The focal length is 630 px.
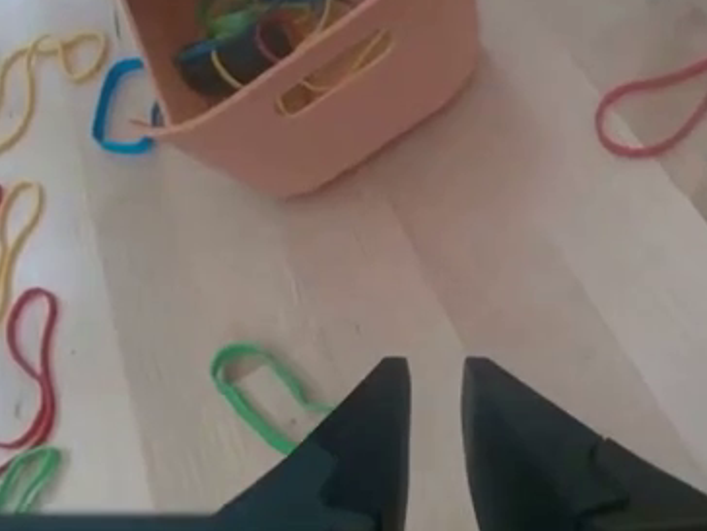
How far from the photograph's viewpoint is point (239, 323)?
272 millimetres

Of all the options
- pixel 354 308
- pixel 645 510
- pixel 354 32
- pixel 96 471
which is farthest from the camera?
pixel 96 471

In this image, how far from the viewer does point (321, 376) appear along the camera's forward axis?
0.247 metres

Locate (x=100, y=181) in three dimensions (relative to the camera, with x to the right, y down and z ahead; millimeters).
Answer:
(-135, -44, 346)

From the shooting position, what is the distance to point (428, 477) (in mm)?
215

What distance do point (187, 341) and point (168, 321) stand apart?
1.6 centimetres

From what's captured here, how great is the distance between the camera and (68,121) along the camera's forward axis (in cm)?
37.9

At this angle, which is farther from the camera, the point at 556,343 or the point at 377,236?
the point at 377,236

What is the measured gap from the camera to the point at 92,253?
0.327 metres

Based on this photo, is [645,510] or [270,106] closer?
[645,510]

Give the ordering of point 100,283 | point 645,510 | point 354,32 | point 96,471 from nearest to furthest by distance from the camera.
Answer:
point 645,510, point 354,32, point 96,471, point 100,283

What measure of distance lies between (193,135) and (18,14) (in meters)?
0.319

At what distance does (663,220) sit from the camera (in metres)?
0.216

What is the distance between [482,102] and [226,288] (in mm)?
136

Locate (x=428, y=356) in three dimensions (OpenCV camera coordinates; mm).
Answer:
(28, 34, 232)

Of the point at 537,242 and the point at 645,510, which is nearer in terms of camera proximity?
the point at 645,510

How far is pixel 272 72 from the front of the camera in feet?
0.674

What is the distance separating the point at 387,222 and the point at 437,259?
2.9 cm

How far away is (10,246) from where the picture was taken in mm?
358

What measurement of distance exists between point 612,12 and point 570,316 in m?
0.130

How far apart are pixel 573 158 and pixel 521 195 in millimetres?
24

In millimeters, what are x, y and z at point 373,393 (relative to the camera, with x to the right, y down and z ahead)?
(3, 18, 89)

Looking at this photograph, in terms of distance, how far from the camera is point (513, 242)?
23.6 centimetres
